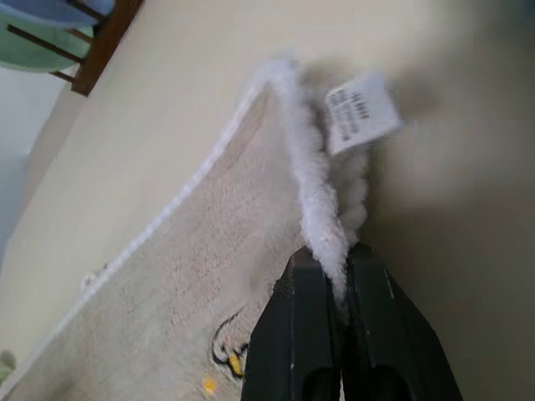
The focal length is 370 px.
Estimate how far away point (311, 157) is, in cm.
9.4
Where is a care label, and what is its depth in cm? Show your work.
Pixel: (362, 112)
Opposite edges: (326, 124), (391, 98)
Span in pixels = √((391 - 326)² + (124 - 98)²) = 70 px
Real span ≈ 1.8 cm
Depth = focal length · real span / span in pixels = 370 · 1.8 / 70 = 9.5 cm
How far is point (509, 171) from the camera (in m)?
0.082
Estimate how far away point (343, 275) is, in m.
0.076
